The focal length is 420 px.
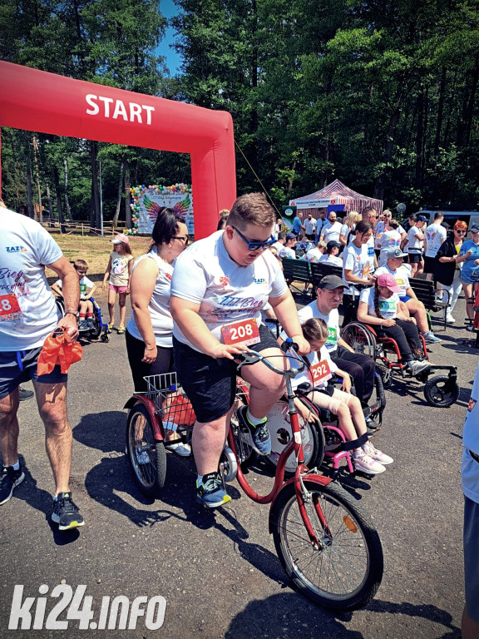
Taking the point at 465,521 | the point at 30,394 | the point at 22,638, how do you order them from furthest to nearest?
the point at 30,394
the point at 22,638
the point at 465,521

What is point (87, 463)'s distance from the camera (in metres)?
3.42

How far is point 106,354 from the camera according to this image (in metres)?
6.41

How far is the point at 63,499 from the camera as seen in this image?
2635 millimetres

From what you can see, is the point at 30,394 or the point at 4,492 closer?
the point at 4,492

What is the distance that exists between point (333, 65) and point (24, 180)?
52271mm

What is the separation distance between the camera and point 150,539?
2.63m

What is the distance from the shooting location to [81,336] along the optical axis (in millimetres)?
7133

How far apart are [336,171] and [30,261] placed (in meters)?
29.4

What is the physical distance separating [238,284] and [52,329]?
4.32ft

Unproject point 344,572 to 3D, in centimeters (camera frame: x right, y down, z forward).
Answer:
(56, 133, 220)

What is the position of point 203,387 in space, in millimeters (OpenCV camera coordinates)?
(-206, 385, 2365)

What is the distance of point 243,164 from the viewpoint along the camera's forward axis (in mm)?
33469

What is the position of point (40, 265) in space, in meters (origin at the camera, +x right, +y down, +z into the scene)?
(-1.28, -0.35, 2.68)

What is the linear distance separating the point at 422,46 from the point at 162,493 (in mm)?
25323

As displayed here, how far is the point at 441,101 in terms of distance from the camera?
30.6 m

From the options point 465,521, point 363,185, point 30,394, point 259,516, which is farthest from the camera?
point 363,185

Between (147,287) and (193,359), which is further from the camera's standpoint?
(147,287)

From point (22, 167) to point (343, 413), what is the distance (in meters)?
62.6

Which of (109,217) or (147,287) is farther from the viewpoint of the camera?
(109,217)

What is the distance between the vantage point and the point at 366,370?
3963 millimetres

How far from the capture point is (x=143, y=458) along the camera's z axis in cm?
309

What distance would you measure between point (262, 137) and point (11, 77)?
26372 millimetres
